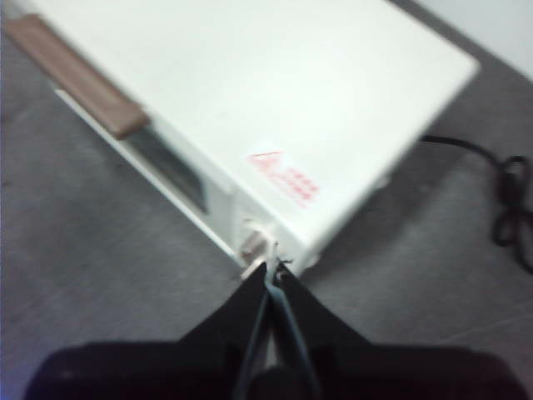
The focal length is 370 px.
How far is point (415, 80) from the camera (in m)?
0.272
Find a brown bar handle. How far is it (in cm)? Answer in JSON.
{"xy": [121, 116], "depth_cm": 24.7}
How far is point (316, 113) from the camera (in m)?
0.251
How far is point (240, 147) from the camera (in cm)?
23.5
